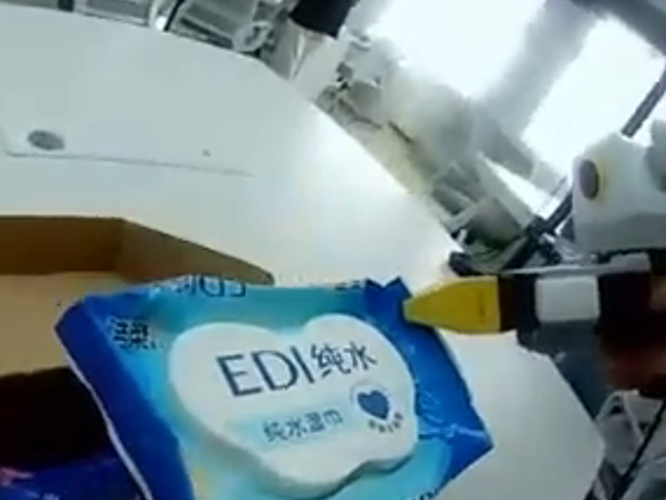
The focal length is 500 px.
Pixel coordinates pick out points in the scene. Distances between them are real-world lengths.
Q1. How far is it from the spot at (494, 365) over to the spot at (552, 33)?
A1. About 4.45 m, straight-line.

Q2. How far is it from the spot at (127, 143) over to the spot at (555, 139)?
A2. About 4.29 m, straight-line.

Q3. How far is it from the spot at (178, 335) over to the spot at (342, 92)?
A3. About 4.62 m, straight-line.

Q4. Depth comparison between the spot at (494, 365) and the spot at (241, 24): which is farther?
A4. I think the spot at (241, 24).

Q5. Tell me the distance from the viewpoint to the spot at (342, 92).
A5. It's about 4.51 m away.

